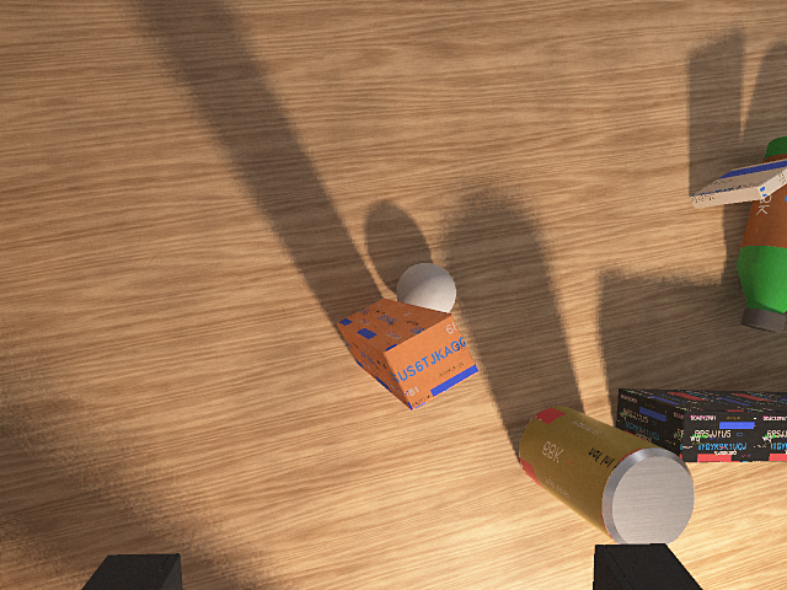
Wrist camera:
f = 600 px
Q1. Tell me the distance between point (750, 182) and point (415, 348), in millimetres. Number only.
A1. 324

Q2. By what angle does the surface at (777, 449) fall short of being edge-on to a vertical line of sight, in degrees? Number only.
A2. 90

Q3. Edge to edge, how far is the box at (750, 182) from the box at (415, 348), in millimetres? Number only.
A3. 272

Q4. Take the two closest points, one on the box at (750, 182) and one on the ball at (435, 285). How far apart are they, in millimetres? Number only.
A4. 228

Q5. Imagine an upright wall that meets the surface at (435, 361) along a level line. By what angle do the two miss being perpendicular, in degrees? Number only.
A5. 0

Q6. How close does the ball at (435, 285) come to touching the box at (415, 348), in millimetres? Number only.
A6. 4

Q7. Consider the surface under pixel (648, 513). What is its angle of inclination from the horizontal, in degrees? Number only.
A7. 0

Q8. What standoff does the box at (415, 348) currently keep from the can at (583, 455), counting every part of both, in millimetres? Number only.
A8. 122

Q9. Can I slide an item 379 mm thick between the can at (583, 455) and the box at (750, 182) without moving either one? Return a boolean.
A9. False

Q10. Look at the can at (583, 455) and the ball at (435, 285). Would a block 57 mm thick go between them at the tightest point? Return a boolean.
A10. True

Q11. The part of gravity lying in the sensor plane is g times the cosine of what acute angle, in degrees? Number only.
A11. 76

